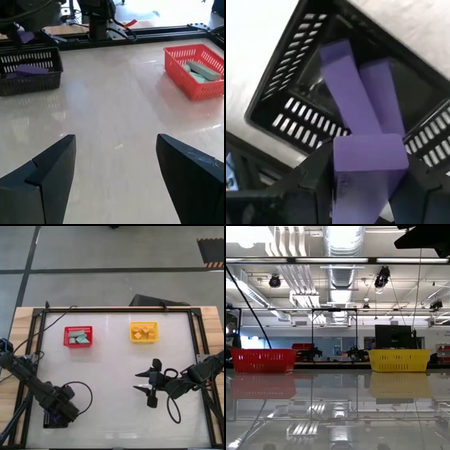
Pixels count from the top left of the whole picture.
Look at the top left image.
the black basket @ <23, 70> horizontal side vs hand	left
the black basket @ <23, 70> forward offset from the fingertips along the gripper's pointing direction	0.35 m
